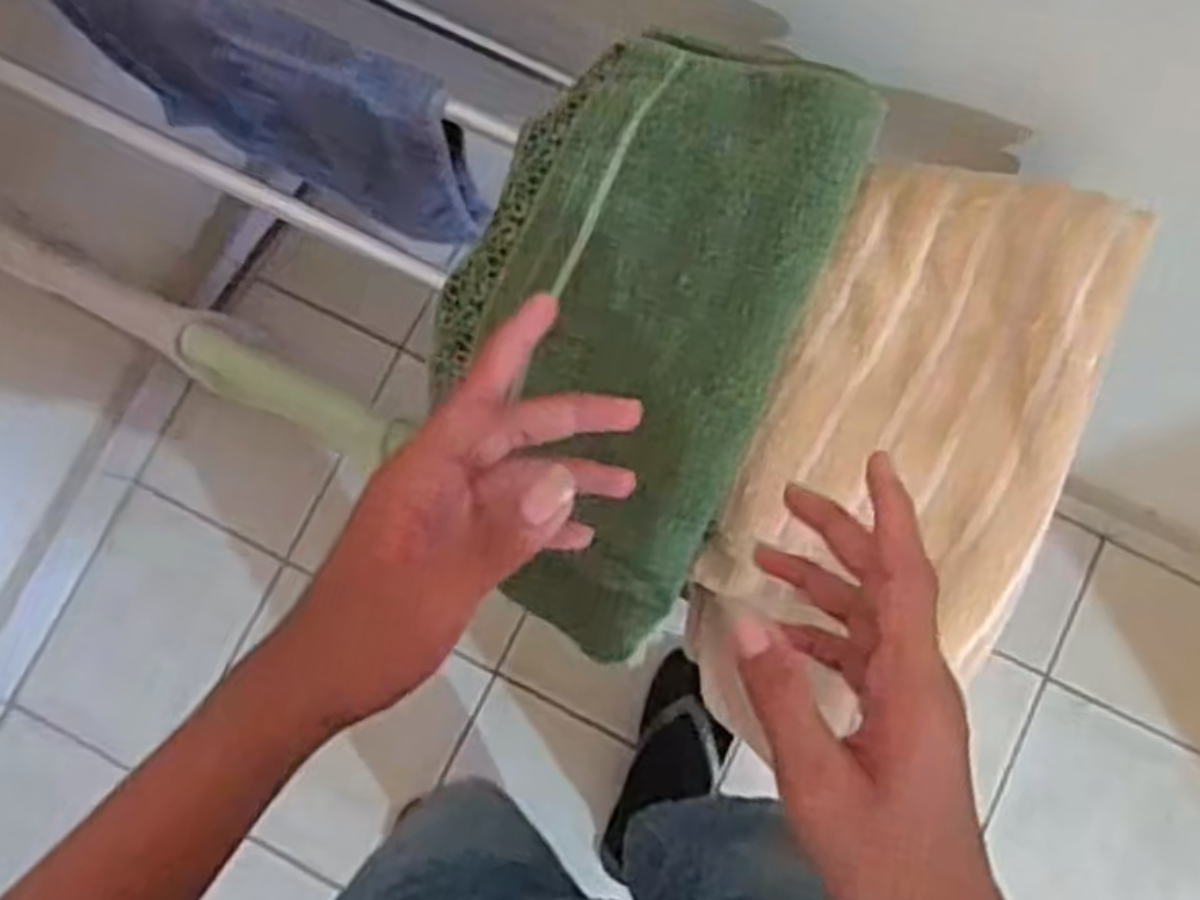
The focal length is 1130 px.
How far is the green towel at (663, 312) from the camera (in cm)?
61.3
